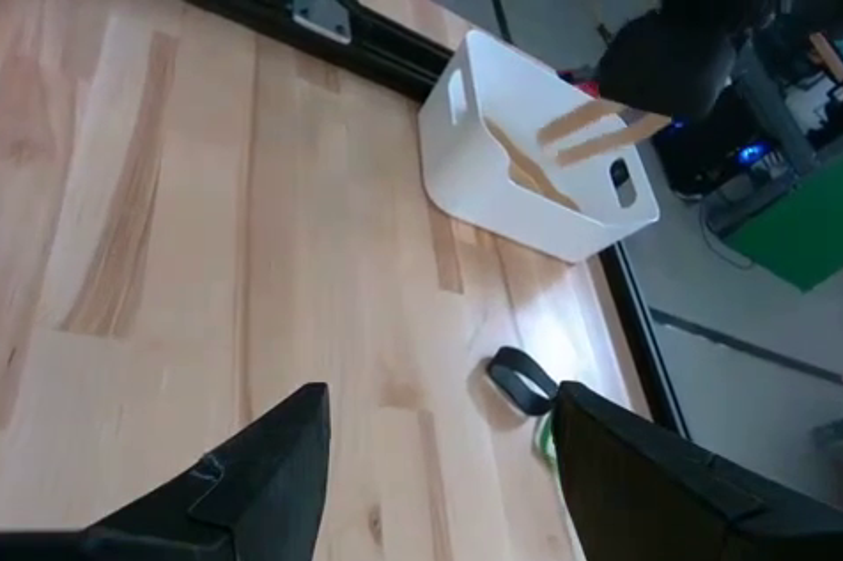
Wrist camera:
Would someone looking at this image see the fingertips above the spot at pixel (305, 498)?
Yes.
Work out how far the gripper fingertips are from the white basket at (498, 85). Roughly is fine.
44 cm.
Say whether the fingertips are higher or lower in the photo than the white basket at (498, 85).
Lower.
